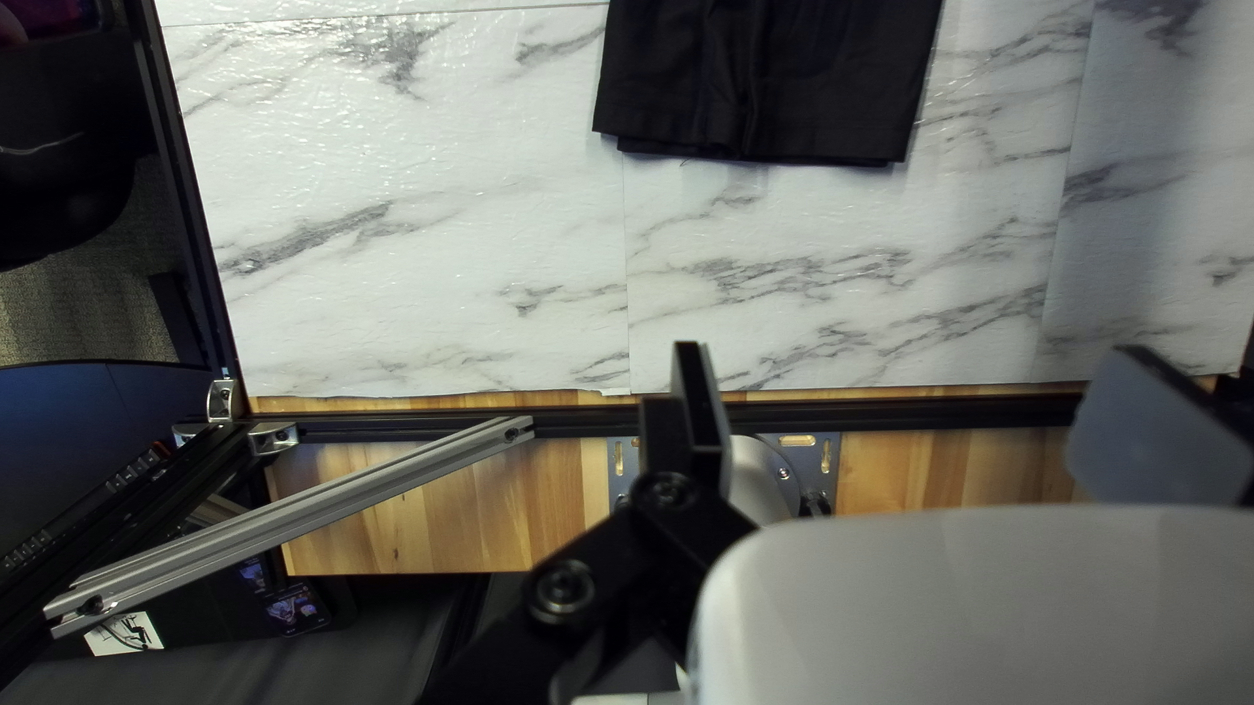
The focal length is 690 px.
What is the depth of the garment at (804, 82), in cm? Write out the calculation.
Real size: about 20.8 cm
Opposite edges: (600, 82), (923, 82)
Size in pixels = 923 - 600 = 323 px
Depth = focal length * real size / size in pixels = 690 * 20.8 / 323 = 44.4 cm
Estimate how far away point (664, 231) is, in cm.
49.7
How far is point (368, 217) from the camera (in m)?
0.499
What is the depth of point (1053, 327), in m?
0.512
